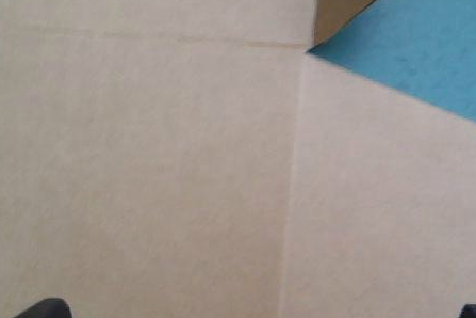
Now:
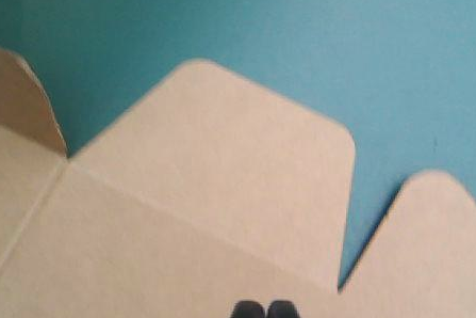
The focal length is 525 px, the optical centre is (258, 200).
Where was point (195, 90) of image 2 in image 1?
out of view
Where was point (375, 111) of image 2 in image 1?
out of view
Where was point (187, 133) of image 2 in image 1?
out of view
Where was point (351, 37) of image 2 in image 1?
out of view
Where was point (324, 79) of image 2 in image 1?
out of view
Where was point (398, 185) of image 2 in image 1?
out of view
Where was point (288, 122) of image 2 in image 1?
out of view
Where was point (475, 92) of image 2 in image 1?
out of view
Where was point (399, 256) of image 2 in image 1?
out of view
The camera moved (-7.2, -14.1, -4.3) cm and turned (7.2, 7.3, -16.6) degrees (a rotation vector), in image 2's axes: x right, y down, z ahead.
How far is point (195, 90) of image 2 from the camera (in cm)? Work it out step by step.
Match in image 1: out of view, so can't triangulate
Depth by eye ≈ 32.8 cm
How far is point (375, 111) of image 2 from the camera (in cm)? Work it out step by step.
Match in image 1: out of view, so can't triangulate
Depth by eye ≈ 33.4 cm
